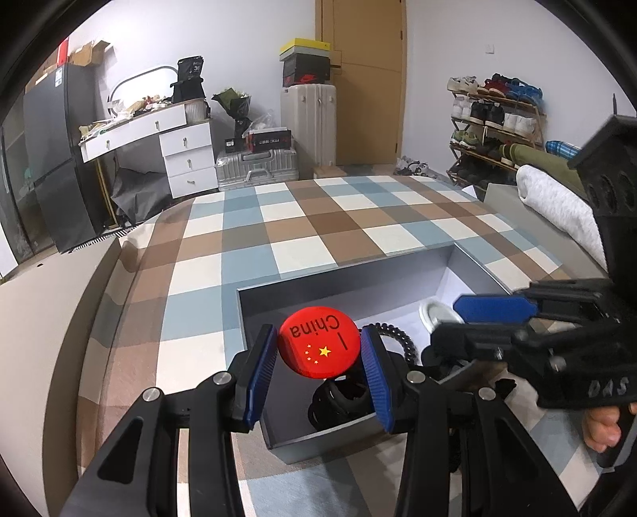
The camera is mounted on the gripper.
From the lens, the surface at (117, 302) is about twenty-one centimetres away.
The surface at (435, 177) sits one hundred seventy centimetres from the camera.
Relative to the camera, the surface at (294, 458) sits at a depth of eleven centimetres.
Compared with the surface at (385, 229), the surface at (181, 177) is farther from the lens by one hundred two centimetres.
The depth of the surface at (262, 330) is eleven centimetres.
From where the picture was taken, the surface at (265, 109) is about one hundred fifty-nine centimetres away.
